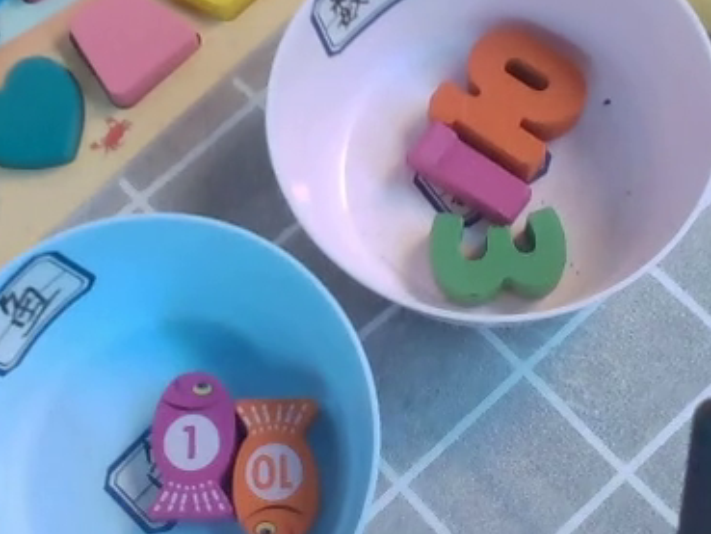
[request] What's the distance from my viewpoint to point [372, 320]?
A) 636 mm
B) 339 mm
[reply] B
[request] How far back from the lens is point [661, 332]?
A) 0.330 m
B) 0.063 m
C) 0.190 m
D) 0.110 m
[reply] A
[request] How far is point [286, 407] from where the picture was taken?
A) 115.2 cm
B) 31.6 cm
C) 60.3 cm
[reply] B
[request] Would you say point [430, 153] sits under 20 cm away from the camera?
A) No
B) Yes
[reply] A
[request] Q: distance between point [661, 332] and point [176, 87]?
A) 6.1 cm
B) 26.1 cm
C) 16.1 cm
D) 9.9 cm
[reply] C
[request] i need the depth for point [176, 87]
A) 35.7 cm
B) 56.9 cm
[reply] A
